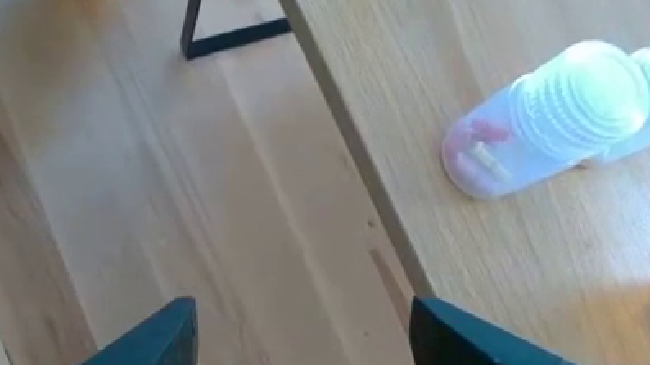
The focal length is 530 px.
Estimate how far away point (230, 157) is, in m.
0.342
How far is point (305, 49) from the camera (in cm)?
21.1
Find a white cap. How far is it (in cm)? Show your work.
Pixel: (582, 103)
Endpoints: (558, 54), (605, 148)
Size in pixels = sqrt((605 - 558)^2 + (148 - 54)^2) = 105 px
True size: about 3.1 cm
Distance from the camera = focal length * true size / size in pixels = 530 * 3.1 / 105 = 15.6 cm
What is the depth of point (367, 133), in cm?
20.0
